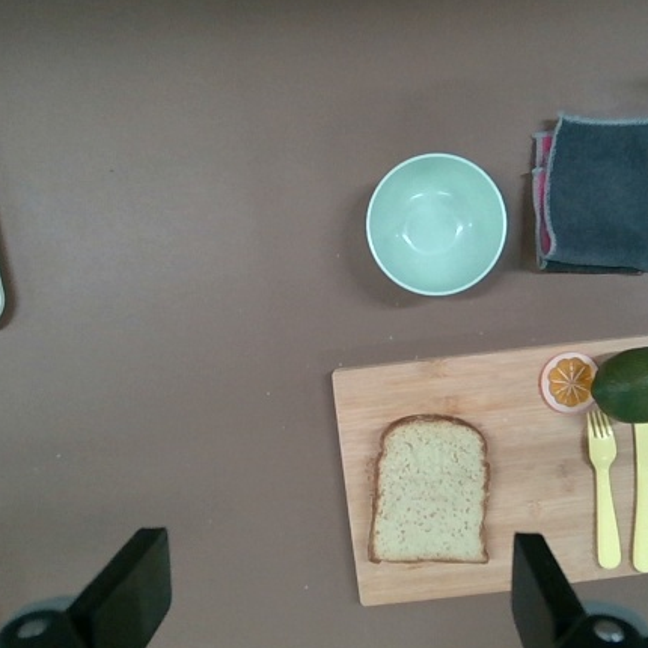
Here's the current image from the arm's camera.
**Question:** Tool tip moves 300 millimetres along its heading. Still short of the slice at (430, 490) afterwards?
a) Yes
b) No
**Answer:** a

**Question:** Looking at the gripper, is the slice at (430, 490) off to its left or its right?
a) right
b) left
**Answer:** a

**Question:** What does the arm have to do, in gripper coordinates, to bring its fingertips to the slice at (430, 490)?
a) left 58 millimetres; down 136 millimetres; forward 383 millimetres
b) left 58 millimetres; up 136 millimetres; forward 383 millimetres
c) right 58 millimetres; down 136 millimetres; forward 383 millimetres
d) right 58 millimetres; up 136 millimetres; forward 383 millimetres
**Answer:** c

